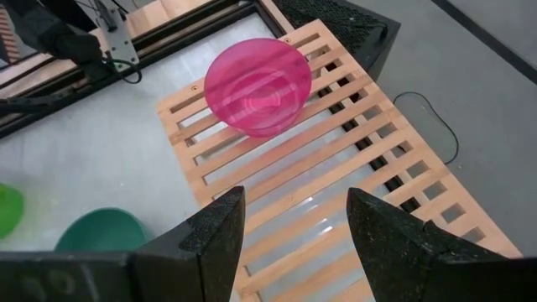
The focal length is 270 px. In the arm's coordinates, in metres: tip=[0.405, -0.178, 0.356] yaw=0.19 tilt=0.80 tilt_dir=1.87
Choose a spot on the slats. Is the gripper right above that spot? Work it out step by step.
Slats: at (336, 168)
Going straight down, the gripper lands at: (302, 248)
Gap right in the image ≈ 0.041 m
Gap up in the image ≈ 0.083 m
Image right, in the arm's axes = (cos(yaw), sin(yaw)) = (cos(0.19), sin(0.19)) = (0.982, 0.189)
Image up, in the arm's axes = (-sin(yaw), cos(yaw)) = (-0.189, 0.982)
Move = gap right × image right + gap up × image up = 0.041 × (0.982, 0.189) + 0.083 × (-0.189, 0.982) = (0.025, 0.089) m
New position = tip + move = (0.405, -0.178) + (0.025, 0.089) = (0.430, -0.089) m
Distance to move = √(0.025² + 0.089²) = 0.092 m
Lined up (within 0.02 m)? 0.092 ≥ 0.02, so no
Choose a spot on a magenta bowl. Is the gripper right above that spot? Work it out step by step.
Magenta bowl: at (255, 84)
Going straight down, the gripper lands at: (302, 248)
Gap right in the image ≈ -0.051 m
Gap up in the image ≈ 0.198 m
Image right, in the arm's axes = (cos(yaw), sin(yaw)) = (cos(0.19), sin(0.19)) = (0.982, 0.189)
Image up, in the arm's axes = (-sin(yaw), cos(yaw)) = (-0.189, 0.982)
Move = gap right × image right + gap up × image up = -0.051 × (0.982, 0.189) + 0.198 × (-0.189, 0.982) = (-0.088, 0.185) m
New position = tip + move = (0.405, -0.178) + (-0.088, 0.185) = (0.317, 0.007) m
Distance to move = √((-0.088)² + 0.185²) = 0.205 m
Lined up (within 0.02 m)? 0.205 ≥ 0.02, so no
